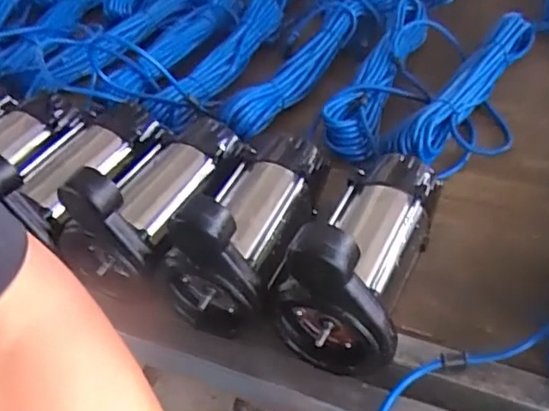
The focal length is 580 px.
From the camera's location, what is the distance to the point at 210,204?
506mm

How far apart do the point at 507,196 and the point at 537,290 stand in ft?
0.44

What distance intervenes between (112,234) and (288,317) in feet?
0.62

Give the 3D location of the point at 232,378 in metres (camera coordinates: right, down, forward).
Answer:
(-0.042, 0.174, 0.567)

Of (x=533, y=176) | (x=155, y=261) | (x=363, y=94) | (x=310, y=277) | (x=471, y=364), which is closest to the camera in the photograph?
(x=310, y=277)

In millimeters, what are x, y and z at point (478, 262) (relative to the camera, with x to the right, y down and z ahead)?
(225, 62, 620)

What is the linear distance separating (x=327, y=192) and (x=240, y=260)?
0.912ft

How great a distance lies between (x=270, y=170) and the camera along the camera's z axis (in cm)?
65.8

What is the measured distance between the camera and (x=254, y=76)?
1.00 meters

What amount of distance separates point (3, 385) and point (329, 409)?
1.057ft

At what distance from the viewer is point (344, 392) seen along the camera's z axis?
0.53 metres

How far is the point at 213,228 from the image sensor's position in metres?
0.51

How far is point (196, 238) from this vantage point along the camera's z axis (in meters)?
0.51

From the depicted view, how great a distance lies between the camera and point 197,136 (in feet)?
2.33

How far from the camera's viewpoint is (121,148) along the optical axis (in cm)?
74.6

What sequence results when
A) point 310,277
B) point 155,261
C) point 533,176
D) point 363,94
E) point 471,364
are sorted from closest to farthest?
point 310,277, point 471,364, point 155,261, point 533,176, point 363,94

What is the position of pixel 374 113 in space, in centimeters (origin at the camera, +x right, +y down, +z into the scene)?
(13.8, -12.5, 80.8)

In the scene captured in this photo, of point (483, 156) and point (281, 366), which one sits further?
point (483, 156)

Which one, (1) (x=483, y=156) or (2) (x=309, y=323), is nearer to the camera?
(2) (x=309, y=323)

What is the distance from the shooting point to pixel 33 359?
0.28 meters

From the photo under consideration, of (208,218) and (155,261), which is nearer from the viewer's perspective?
(208,218)

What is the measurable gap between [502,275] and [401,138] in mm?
210

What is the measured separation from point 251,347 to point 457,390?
20.7 cm
